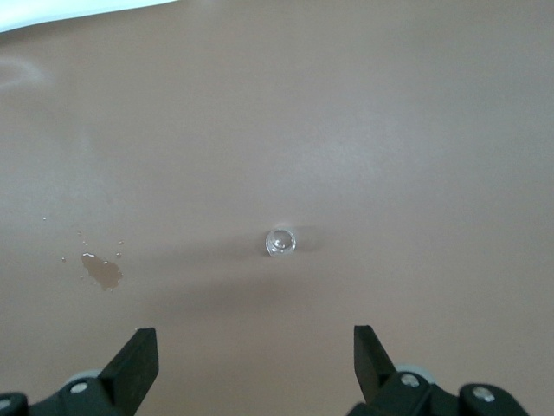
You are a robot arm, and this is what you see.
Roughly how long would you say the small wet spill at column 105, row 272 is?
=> 0.089 meters
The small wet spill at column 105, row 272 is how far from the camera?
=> 0.658 meters
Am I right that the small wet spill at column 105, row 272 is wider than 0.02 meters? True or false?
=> True
